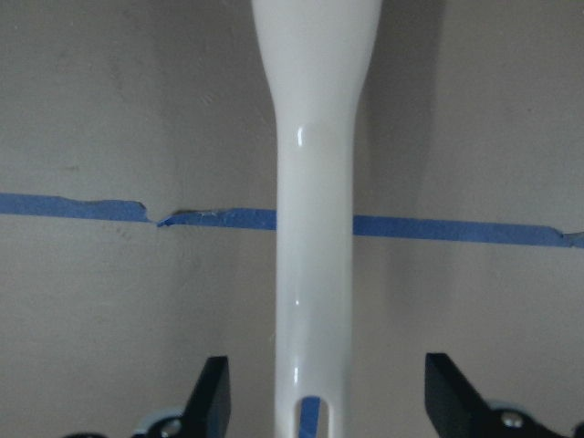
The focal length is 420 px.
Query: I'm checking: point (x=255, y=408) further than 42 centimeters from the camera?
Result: No.
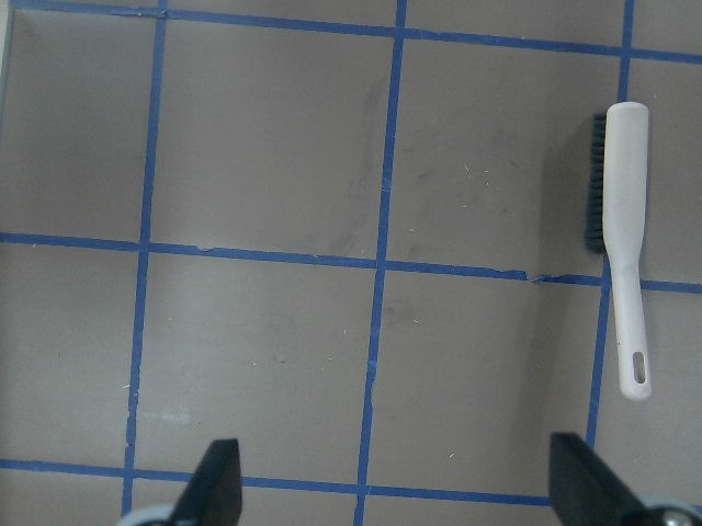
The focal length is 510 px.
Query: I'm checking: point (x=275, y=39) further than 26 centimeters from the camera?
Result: Yes.
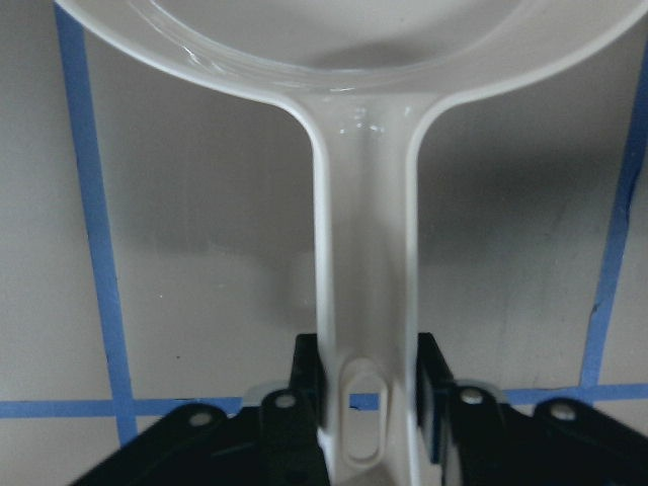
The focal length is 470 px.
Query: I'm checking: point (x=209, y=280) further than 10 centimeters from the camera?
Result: Yes.
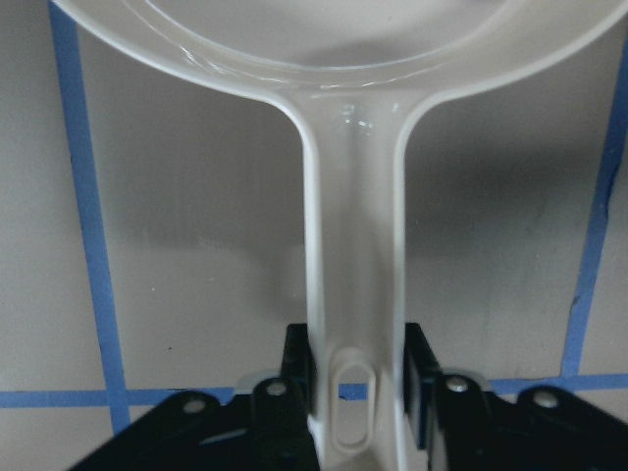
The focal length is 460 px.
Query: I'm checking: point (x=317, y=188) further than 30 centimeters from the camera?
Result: No.
